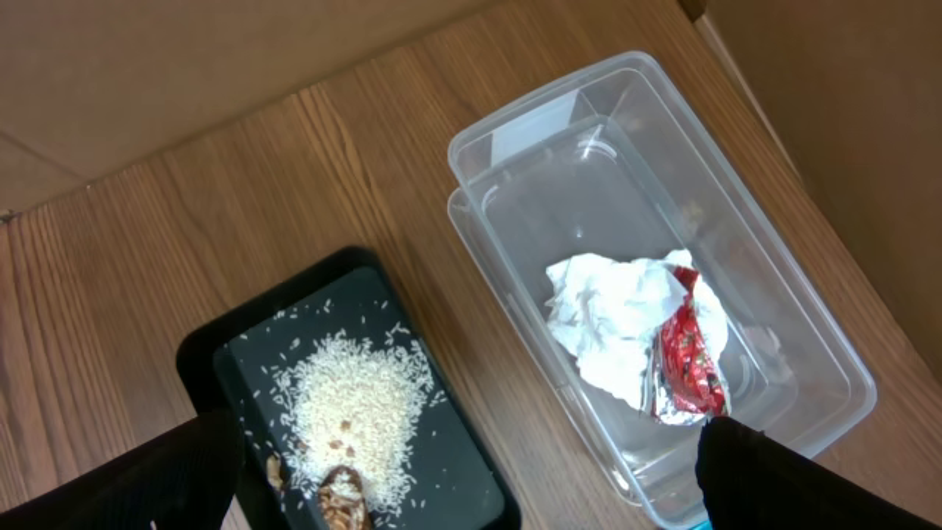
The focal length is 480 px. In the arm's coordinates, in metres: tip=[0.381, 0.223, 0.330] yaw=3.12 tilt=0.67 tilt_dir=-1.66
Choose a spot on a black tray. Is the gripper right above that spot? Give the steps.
Black tray: pixel (237, 345)
Going straight down, the gripper lands at: (451, 383)
Offset right in the image ≈ -0.191 m
Offset up in the image ≈ 0.031 m
Image right, in the arm's axes = (cos(yaw), sin(yaw)) = (cos(3.12), sin(3.12)) = (-1.000, 0.022)
Image up, in the arm's axes = (-sin(yaw), cos(yaw)) = (-0.022, -1.000)
Move = offset right × image right + offset up × image up = -0.191 × (-1.000, 0.022) + 0.031 × (-0.022, -1.000) = (0.190, -0.035) m
Target = tip + move = (0.381, 0.223) + (0.190, -0.035) = (0.571, 0.188) m
Length of the move = √(0.190² + (-0.035)²) = 0.193 m
Lined up (within 0.02 m)? 0.193 ≥ 0.02, so no
